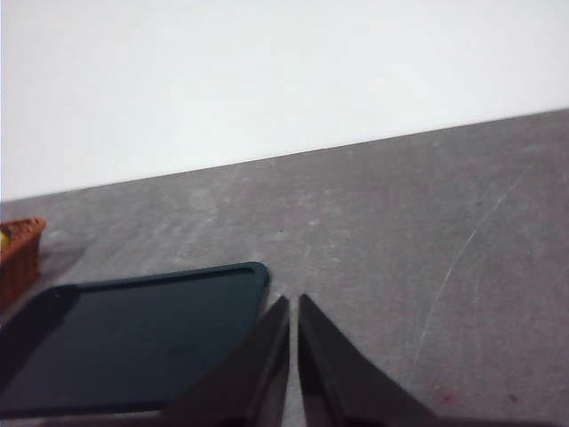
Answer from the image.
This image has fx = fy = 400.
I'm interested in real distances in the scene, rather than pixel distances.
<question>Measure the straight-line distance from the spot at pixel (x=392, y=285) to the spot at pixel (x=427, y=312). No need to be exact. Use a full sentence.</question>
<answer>The actual distance between the spot at pixel (x=392, y=285) and the spot at pixel (x=427, y=312) is close to 4 cm.</answer>
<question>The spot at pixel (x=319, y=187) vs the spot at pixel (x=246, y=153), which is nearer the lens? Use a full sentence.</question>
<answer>Depth-wise, of the spot at pixel (x=319, y=187) and the spot at pixel (x=246, y=153), the nearer is the spot at pixel (x=319, y=187).</answer>
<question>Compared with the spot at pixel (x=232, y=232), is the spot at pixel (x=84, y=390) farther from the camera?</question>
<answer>no</answer>
